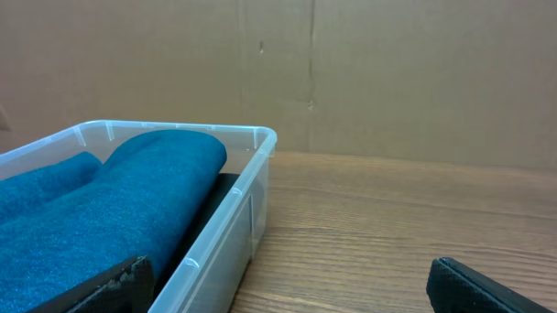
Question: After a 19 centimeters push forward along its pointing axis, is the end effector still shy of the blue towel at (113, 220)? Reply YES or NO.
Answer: NO

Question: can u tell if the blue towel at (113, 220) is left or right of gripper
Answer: left

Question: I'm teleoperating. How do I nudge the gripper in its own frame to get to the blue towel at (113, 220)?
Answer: left: 12.3 centimeters, down: 4.9 centimeters, forward: 9.7 centimeters

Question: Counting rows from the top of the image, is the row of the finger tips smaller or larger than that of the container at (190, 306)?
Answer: smaller

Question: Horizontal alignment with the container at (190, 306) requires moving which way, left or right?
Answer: left

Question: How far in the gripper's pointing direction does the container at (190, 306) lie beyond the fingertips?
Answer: 4.8 centimeters

